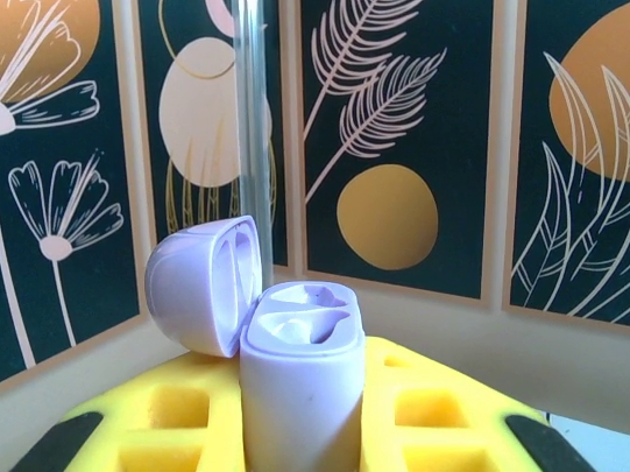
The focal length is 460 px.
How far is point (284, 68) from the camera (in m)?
0.818
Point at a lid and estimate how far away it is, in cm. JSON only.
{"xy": [204, 276], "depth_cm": 7.3}
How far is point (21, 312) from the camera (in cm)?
53.1
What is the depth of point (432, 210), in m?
0.727
